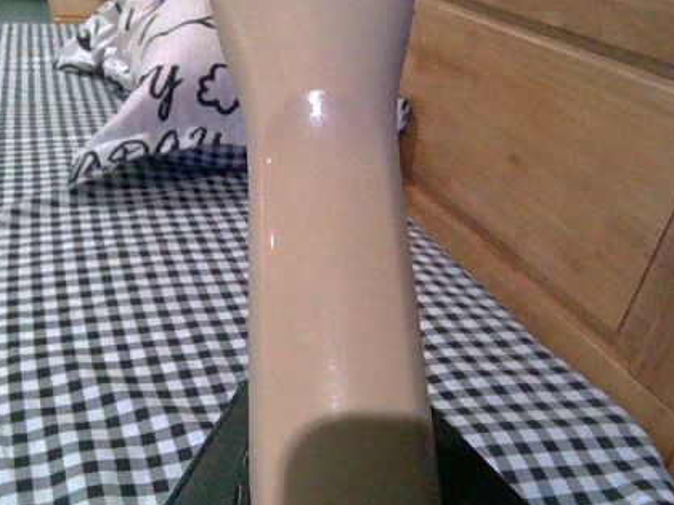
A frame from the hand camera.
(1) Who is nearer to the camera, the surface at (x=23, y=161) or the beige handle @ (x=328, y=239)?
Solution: The beige handle @ (x=328, y=239) is closest.
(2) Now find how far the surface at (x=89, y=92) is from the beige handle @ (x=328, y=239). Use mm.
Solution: It comes to 1043 mm.
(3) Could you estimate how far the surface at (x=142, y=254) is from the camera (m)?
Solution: I'd estimate 0.63 m.
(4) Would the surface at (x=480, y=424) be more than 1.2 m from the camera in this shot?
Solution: No
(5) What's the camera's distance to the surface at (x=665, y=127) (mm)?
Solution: I'd say 500 mm.
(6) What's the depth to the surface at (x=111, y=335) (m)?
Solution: Around 0.51 m.
